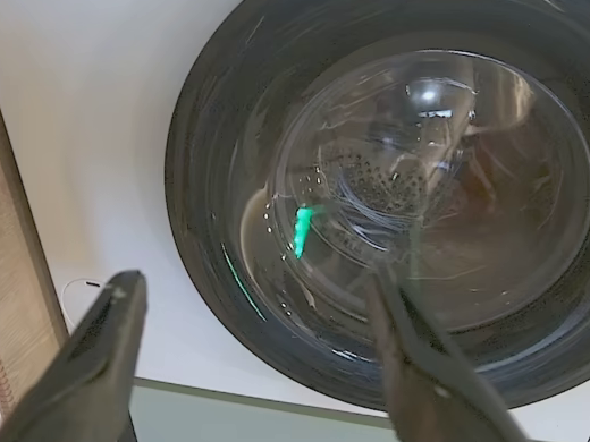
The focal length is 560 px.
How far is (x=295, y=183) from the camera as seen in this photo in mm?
555

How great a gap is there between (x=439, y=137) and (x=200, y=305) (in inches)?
13.11

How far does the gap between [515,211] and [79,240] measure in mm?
481

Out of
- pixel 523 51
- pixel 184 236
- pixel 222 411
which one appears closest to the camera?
pixel 523 51

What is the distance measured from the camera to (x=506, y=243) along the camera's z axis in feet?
1.813

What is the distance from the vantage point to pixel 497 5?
1.354 ft

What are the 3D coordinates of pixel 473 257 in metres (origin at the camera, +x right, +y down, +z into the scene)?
(0.179, 0.037, 0.568)

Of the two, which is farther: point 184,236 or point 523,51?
point 184,236

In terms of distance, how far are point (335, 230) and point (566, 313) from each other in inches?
9.38

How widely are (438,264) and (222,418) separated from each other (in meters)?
0.403

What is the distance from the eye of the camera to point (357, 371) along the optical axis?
2.013ft

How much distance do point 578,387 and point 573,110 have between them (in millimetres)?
286

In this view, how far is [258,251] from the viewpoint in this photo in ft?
1.878

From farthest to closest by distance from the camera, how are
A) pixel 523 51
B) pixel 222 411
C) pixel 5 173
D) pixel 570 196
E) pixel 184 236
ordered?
1. pixel 222 411
2. pixel 5 173
3. pixel 184 236
4. pixel 570 196
5. pixel 523 51

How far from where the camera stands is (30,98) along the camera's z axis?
568 millimetres

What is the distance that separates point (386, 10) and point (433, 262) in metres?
0.264

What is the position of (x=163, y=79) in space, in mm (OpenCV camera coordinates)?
(-124, -133, 519)

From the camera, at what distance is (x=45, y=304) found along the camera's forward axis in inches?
29.05

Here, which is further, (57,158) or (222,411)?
(222,411)

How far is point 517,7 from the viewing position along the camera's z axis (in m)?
0.410

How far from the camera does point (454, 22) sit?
0.434m

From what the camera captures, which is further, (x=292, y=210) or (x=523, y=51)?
(x=292, y=210)

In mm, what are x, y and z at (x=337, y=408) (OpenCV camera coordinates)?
(54, 240, 717)
